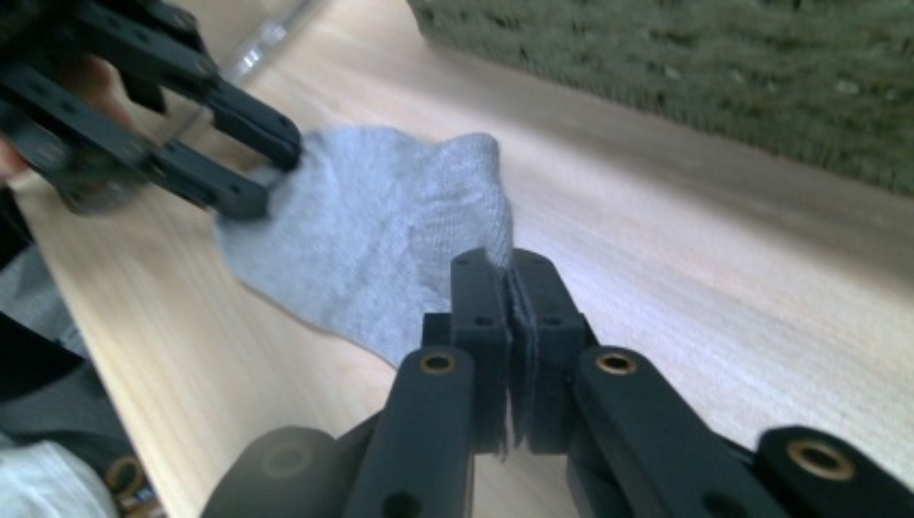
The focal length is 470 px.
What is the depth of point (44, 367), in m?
0.406
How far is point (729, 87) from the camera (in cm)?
12.7
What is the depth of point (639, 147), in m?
0.152
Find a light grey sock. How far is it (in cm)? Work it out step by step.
Position in the image: (391, 201)
Opposite edges: (292, 312), (474, 134)
Size in the image = √((474 − 292)² + (312 − 134)²) = 255 px
Actual size ≈ 9.1 cm
Distance = focal length × actual size ÷ size in the image = 470 × 9.1 ÷ 255 = 16.8 cm
